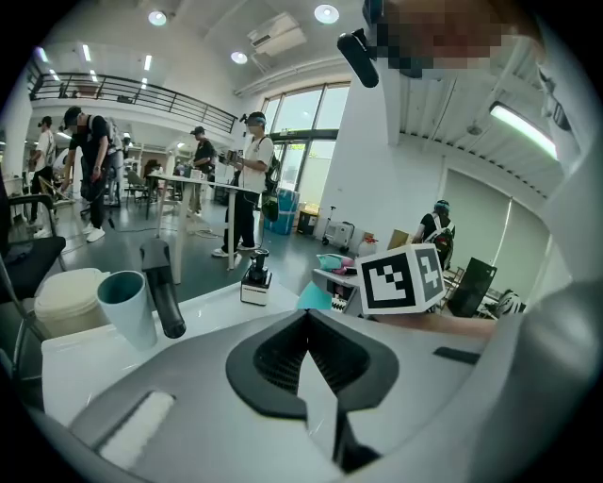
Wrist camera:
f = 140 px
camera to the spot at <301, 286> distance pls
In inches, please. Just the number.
52.8
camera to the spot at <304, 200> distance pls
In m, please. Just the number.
3.630
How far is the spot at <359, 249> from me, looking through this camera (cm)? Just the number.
214.3
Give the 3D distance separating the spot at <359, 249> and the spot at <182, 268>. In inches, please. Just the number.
88.7
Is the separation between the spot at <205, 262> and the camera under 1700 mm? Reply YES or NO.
YES
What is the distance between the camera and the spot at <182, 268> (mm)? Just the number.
1024
